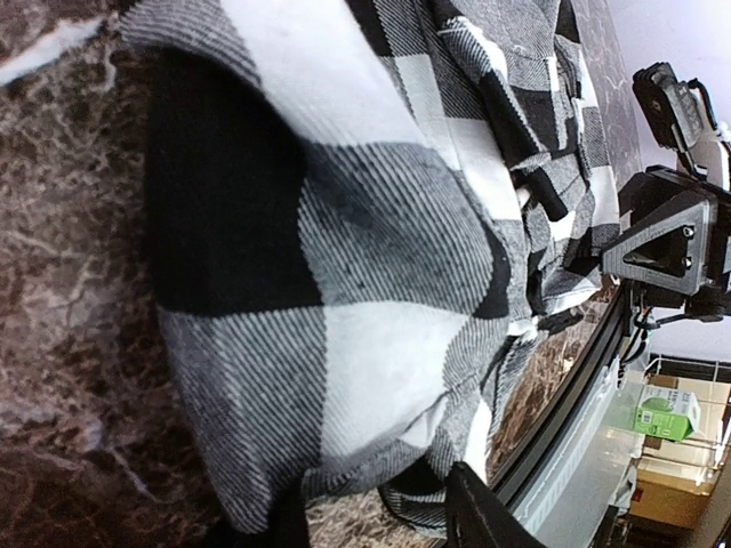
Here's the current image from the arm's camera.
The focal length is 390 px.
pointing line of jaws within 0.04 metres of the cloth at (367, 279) Nope.
